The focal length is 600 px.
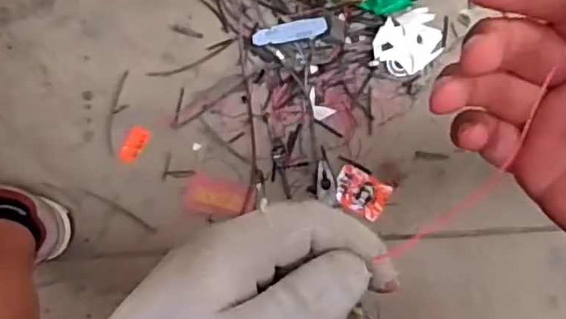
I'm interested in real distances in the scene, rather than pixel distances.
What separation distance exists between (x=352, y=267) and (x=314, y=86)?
1.873ft

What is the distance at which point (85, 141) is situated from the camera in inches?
29.99

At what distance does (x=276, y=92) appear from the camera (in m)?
0.78

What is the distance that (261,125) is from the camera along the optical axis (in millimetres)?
786

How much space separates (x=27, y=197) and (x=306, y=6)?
0.42 metres

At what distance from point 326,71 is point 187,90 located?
7.05 inches

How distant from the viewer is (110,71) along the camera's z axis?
0.77 metres

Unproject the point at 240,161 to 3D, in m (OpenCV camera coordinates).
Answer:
(-0.056, 0.003, 0.782)

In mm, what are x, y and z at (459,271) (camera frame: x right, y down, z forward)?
(222, 143, 788)

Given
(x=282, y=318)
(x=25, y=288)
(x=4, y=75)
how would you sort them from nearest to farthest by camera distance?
(x=282, y=318) → (x=25, y=288) → (x=4, y=75)

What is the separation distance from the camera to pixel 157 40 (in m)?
0.78

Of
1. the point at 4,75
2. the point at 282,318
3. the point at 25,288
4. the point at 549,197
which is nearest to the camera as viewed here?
the point at 282,318

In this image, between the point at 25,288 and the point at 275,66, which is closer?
the point at 25,288

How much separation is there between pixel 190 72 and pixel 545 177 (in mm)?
571

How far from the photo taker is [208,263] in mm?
230

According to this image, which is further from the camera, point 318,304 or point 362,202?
point 362,202

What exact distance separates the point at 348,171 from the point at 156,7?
12.93 inches

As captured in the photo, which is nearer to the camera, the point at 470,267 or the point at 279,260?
the point at 279,260

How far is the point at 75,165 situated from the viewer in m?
0.76

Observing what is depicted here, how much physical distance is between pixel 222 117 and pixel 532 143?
0.55 meters

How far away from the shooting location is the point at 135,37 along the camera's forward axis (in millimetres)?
778

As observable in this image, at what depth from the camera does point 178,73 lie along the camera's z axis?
77.9 cm

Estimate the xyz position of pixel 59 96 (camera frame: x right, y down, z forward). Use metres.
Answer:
(-0.297, -0.084, 0.779)
